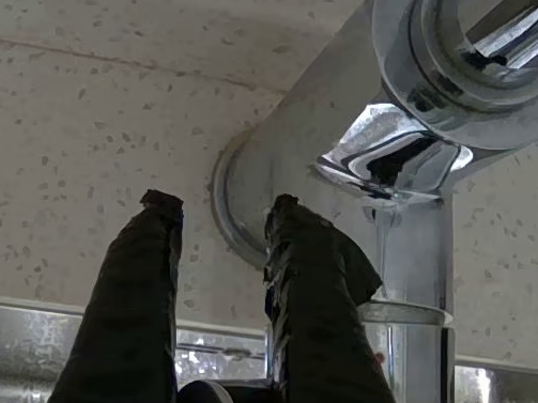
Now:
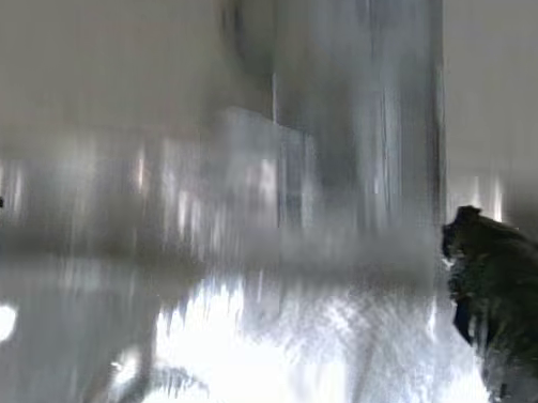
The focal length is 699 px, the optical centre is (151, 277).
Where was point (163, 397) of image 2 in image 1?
out of view
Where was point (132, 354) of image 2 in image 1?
out of view
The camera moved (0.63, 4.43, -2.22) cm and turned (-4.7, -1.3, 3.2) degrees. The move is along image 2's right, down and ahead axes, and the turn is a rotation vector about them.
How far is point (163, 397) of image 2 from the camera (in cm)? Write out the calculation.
In image 1: out of view, so can't triangulate
Depth by eye ≈ 41.1 cm
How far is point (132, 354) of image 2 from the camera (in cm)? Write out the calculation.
In image 1: out of view, so can't triangulate
Depth by eye ≈ 41.3 cm
